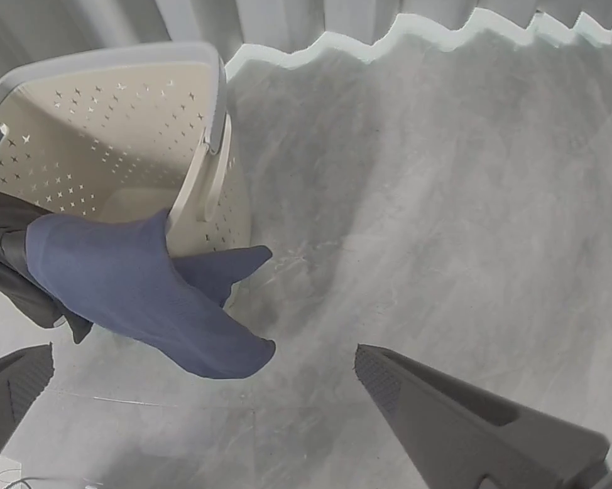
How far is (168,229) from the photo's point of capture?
0.211 metres

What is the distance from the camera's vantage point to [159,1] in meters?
0.543

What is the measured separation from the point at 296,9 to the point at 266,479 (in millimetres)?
894

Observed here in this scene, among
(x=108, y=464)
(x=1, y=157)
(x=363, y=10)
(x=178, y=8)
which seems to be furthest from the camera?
(x=363, y=10)

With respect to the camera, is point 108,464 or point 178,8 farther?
point 178,8

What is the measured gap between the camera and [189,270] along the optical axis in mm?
251

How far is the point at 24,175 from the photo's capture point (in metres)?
0.384

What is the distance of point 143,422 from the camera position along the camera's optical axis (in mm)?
480

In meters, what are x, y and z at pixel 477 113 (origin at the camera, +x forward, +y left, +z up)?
(0.696, -0.403, 0.272)

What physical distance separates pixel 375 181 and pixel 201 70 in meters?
0.410

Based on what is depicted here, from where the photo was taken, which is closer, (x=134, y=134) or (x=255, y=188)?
(x=134, y=134)

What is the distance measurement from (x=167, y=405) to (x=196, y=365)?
8.24 inches

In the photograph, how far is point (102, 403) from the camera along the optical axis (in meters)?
0.484

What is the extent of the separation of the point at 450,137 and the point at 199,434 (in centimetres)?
72.7

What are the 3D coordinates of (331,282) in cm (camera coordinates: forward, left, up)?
(57.0, -4.3, -6.4)

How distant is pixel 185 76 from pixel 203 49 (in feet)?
0.177

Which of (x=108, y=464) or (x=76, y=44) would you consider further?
(x=76, y=44)

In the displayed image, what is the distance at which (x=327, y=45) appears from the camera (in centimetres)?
78.1

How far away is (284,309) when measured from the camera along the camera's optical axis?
1.816ft

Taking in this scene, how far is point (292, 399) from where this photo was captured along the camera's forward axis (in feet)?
1.659

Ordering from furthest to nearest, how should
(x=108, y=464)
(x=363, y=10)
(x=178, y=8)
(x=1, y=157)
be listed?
(x=363, y=10), (x=178, y=8), (x=108, y=464), (x=1, y=157)

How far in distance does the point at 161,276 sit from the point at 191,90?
26.6 cm

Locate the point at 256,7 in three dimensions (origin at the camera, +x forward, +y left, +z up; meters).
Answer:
(0.615, 0.082, 0.530)
